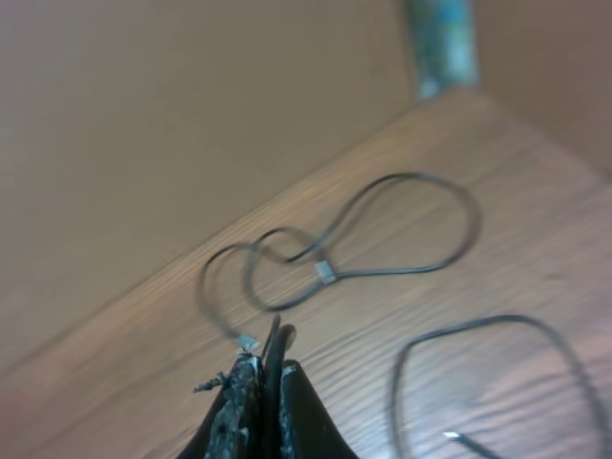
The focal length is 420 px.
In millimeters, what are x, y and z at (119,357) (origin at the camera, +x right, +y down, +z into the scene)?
(-277, 190, 593)

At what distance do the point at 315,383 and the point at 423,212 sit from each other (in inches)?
9.79

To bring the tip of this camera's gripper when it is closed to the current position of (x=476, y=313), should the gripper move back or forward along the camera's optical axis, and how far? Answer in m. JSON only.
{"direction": "forward", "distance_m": 0.354}

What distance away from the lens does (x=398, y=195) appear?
563 mm

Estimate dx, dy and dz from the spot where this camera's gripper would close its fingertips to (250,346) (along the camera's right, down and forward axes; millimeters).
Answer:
(-64, 114, 429)

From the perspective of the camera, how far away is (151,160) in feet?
1.73

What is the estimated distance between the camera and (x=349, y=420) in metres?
0.44

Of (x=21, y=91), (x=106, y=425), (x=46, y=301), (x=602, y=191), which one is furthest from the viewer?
(x=46, y=301)

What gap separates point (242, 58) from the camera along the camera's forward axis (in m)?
0.49

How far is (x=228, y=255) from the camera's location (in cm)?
61.9

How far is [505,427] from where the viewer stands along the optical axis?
0.39 m

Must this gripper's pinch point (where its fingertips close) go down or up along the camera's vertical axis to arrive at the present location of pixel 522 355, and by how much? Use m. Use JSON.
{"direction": "down", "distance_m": 0.087}

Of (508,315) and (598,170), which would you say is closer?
(508,315)

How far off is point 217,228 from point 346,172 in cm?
21.9

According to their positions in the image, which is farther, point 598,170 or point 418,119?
point 418,119

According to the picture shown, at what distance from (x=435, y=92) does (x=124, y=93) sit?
44.4 centimetres

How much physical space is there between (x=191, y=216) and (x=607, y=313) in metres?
0.51

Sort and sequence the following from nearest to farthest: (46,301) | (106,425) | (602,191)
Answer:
(602,191)
(106,425)
(46,301)

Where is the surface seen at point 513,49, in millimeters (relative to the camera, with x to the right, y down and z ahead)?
(238, -208, 489)

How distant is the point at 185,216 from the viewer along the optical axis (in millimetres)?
609

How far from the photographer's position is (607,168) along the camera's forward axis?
0.46 m

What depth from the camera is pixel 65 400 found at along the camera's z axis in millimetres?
588

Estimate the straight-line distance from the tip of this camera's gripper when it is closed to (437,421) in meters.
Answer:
0.37

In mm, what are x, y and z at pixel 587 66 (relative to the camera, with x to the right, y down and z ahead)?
(265, -154, 407)

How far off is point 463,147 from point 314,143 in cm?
20.4

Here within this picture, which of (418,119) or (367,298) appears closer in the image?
(367,298)

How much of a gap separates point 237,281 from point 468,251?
305 millimetres
